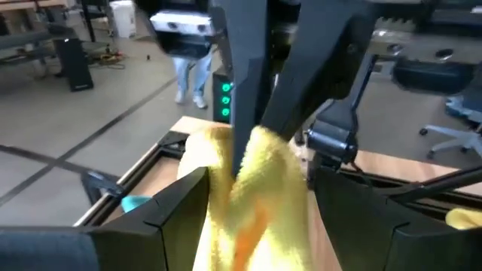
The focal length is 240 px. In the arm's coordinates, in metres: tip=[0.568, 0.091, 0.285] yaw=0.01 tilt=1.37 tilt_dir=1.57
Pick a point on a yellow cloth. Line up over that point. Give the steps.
Yellow cloth: at (254, 229)
Going straight down, the gripper lands at: (265, 180)
Offset right in the picture ≈ -0.005 m
Offset up in the picture ≈ -0.022 m
Picture right, in the arm's axes = (cos(yaw), sin(yaw)) = (cos(0.01), sin(0.01)) = (1.000, 0.010)
Picture up, in the arm's axes = (-sin(yaw), cos(yaw)) = (-0.010, 1.000)
Move = offset right × picture right + offset up × picture up = -0.005 × (1.000, 0.010) + (-0.022) × (-0.010, 1.000) = (-0.005, -0.022) m
New position = tip + move = (0.568, 0.091) + (-0.005, -0.022) = (0.563, 0.069) m
Distance to move = √((-0.005)² + (-0.022)²) = 0.023 m
Lined up to begin with (within 0.02 m)? 0.023 ≥ 0.02, so no
